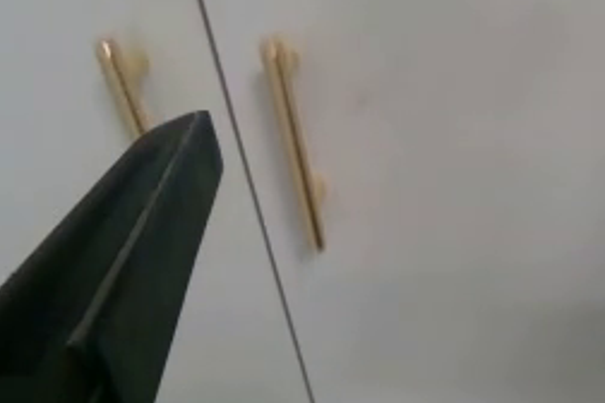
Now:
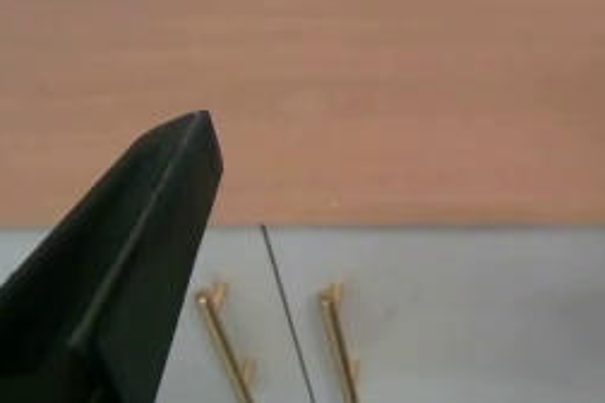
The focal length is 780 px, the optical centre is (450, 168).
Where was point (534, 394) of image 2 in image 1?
[549, 232]
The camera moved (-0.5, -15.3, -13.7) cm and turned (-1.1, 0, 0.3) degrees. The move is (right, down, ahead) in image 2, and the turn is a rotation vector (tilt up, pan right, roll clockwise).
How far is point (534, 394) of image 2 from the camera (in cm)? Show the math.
In image 1: (549, 232)
Lens distortion: small
Corrected for the turn = (549, 232) rotated by (1.1, 0, -0.3) degrees = (549, 216)
Disparity in y = 216 − 394 = -178 px
Pixels from centre = 216 − 168 = 48 px
Depth = (focal length × move down − pixels from centre × move ahead) ÷ disparity = (780 × (-15.3) − 48 × (-13.7)) ÷ (-178) = (-11934 − (-657.6)) ÷ (-178) = -11276.4 ÷ (-178) = 63.4 cm
